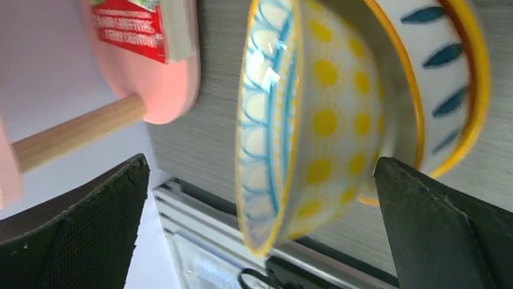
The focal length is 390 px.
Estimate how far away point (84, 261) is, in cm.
9.4
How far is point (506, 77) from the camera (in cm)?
21.3
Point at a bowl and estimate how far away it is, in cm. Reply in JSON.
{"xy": [309, 108], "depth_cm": 12.2}
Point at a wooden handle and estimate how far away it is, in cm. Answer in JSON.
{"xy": [55, 142], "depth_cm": 35.4}
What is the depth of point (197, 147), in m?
0.444
